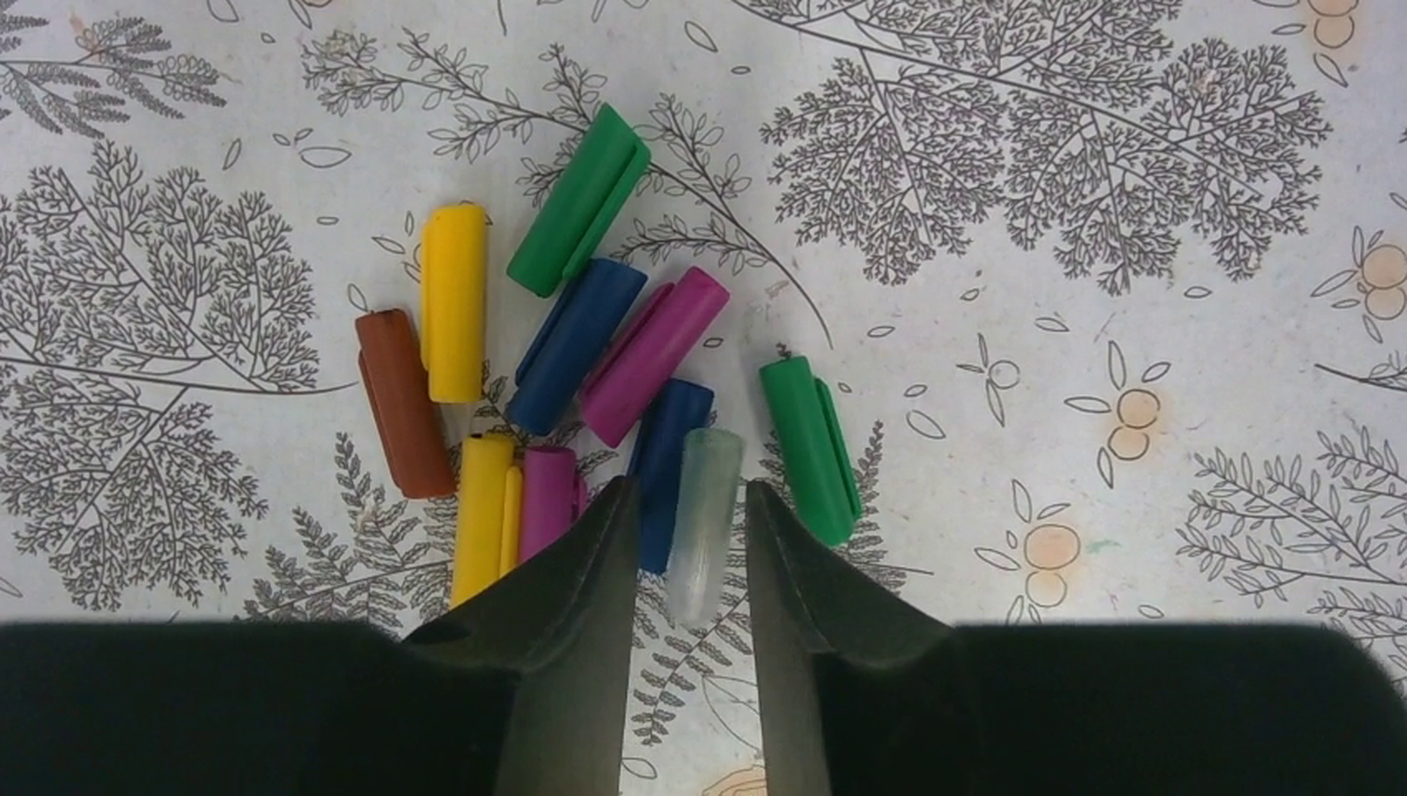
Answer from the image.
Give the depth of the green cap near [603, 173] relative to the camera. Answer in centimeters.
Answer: 14.6 centimeters
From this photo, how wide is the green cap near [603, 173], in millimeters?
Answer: 13 millimeters
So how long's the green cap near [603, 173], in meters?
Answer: 0.039 meters
